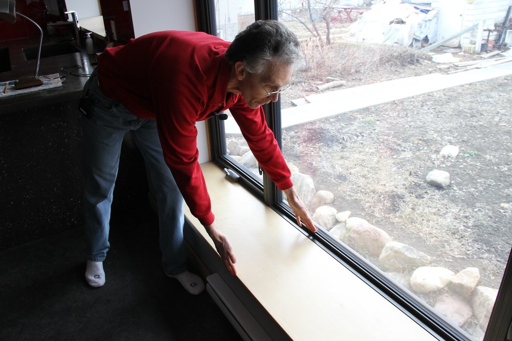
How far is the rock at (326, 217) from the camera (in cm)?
175.6
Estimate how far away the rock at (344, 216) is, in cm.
166.2
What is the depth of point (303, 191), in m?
1.86
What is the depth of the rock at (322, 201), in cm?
175.5
